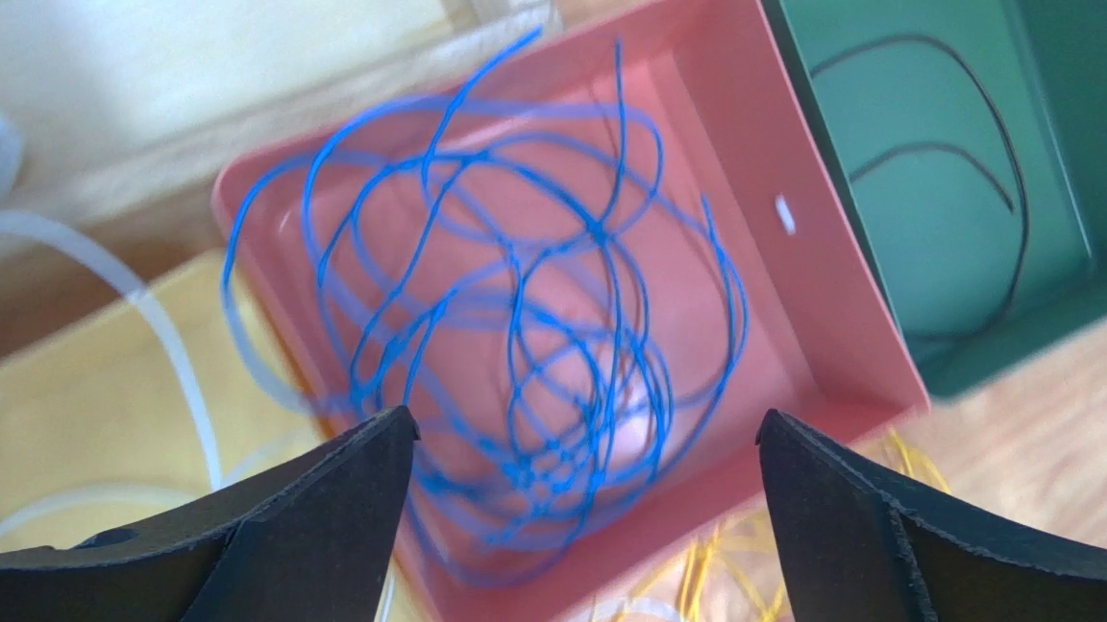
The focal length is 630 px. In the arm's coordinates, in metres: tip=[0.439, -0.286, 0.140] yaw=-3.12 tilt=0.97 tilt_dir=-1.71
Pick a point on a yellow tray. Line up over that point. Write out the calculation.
Yellow tray: at (78, 420)
Where the gripper would land: (523, 414)
Error right in the picture ≈ -0.165 m
Error up in the picture ≈ -0.002 m
Picture right, in the arm's axes = (cos(yaw), sin(yaw)) = (cos(-3.12), sin(-3.12)) = (-1.000, -0.022)
Picture up, in the arm's axes = (-sin(yaw), cos(yaw)) = (0.022, -1.000)
Move = error right × picture right + error up × picture up = -0.165 × (-1.000, -0.022) + (-0.002) × (0.022, -1.000) = (0.165, 0.006) m
Target = tip + move = (0.439, -0.286) + (0.165, 0.006) = (0.604, -0.280) m
Distance to move = √(0.165² + 0.006²) = 0.165 m
Lined up to begin with (within 0.02 m)? 0.165 ≥ 0.02, so no
